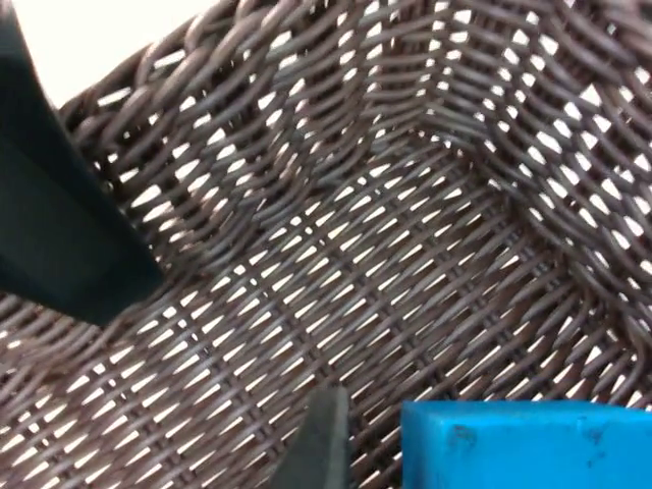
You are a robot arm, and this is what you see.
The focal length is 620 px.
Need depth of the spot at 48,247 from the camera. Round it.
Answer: 13 centimetres.
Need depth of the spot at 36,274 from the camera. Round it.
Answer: 14 centimetres.
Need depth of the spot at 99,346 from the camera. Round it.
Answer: 20 centimetres.
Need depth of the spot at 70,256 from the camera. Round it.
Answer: 14 centimetres.
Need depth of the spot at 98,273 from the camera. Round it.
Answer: 15 centimetres.
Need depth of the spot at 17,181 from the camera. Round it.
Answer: 12 centimetres.
